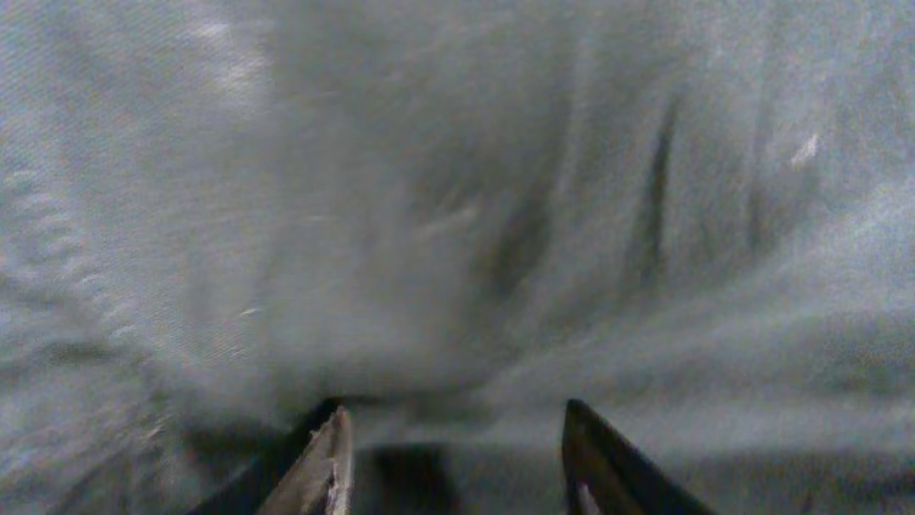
Quick one: lateral offset from the jaws to the blurred grey fabric at 472,215?
=> 4 millimetres to the right
How far ahead of your fingertips is the blurred grey fabric at 472,215, counting only the way the gripper faces?
=> 19 millimetres
up/down in my cam frame to face the blurred grey fabric at 472,215
=> up
